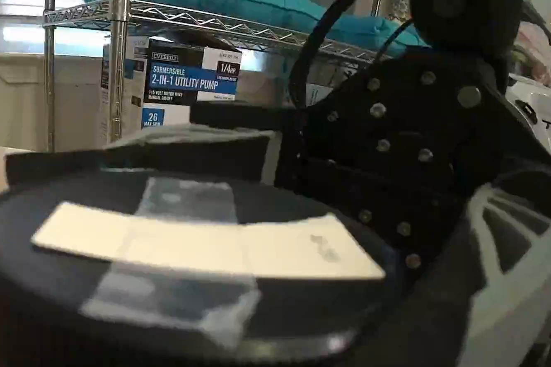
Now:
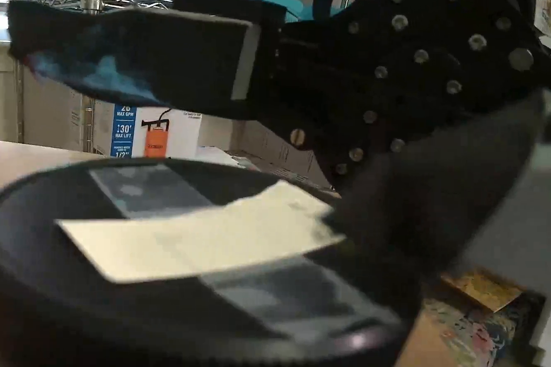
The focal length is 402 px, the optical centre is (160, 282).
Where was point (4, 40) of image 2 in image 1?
[35, 53]
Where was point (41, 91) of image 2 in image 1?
[71, 102]
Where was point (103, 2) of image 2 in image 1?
[130, 13]
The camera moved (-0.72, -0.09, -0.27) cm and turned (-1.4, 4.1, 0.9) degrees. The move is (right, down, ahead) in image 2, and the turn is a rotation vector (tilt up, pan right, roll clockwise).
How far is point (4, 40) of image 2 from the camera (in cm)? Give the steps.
Same point in image 1: (35, 53)
Lens distortion: too large to triangulate
Depth ≈ 92.6 cm
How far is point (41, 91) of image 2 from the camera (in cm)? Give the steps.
Same point in image 1: (71, 102)
Lens distortion: too large to triangulate
Depth ≈ 100.3 cm
